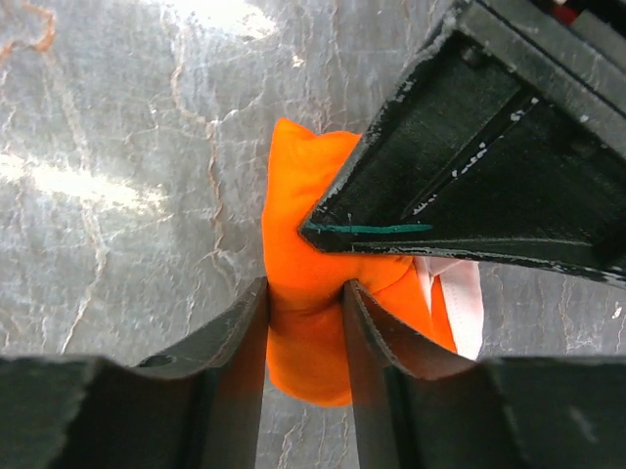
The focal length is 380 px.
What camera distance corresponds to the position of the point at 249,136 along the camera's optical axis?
15.3 centimetres

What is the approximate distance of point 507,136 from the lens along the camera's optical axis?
0.09 m

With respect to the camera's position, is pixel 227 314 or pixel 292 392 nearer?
pixel 227 314

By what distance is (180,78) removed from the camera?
5.59 inches

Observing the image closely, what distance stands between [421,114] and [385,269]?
63 millimetres

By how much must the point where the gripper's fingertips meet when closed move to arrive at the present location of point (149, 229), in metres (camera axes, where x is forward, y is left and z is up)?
(0.003, 0.063, 0.023)

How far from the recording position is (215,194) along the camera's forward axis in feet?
0.51

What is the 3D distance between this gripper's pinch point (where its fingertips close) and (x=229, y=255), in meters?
0.04

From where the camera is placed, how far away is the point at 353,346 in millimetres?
106

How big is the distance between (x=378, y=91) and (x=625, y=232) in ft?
0.35

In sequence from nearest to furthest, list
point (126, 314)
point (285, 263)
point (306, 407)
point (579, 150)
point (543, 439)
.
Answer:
point (543, 439) → point (579, 150) → point (285, 263) → point (126, 314) → point (306, 407)

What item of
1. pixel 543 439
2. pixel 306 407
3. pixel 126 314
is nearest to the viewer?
pixel 543 439

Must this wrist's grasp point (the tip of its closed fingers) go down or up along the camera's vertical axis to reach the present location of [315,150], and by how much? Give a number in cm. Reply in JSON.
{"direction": "up", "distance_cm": 4.8}

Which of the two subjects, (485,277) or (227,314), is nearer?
(227,314)

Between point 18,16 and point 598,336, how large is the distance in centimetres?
31.8

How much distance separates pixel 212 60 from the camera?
0.469 ft

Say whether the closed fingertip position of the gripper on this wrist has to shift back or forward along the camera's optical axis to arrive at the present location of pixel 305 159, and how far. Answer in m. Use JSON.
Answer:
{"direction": "back", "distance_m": 0.027}

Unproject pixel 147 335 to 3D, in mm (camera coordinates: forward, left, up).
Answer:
(162, 70, -43)

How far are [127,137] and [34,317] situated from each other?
0.08 m

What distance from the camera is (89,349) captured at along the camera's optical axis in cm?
15.8

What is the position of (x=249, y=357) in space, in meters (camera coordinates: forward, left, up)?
(0.092, 0.015, -0.029)

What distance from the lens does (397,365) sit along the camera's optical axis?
0.07 m

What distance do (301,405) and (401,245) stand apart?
0.11m

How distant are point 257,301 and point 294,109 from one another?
0.08 metres

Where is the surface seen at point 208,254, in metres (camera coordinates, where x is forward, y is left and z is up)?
(0.160, 0.043, -0.008)

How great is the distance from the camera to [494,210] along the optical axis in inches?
3.84
